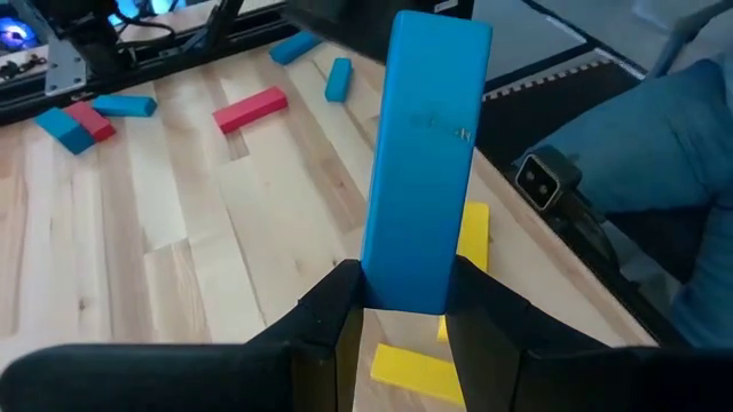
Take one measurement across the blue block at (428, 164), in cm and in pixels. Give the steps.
True span ≈ 2.4 cm
Edge pixels: (376, 157), (469, 171)
Span in the image = √((469 - 376)² + (171 - 157)²) = 94 px
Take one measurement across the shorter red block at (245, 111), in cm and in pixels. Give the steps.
True span ≈ 8.9 cm
Edge pixels: (218, 124), (284, 94)
Span in the image = √((284 - 218)² + (124 - 94)²) = 72 px
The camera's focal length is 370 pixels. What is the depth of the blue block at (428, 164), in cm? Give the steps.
Depth = focal length · true span / span in the image = 370 · 2.4 / 94 = 9.4 cm
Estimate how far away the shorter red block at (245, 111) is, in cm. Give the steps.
Depth = focal length · true span / span in the image = 370 · 8.9 / 72 = 45.7 cm
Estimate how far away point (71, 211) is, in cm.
39.6
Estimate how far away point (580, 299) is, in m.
0.310
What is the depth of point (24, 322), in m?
0.327
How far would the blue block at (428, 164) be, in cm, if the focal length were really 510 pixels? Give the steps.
Depth = focal length · true span / span in the image = 510 · 2.4 / 94 = 13.0 cm
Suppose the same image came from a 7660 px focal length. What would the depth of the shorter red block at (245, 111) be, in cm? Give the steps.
Depth = focal length · true span / span in the image = 7660 · 8.9 / 72 = 946.9 cm
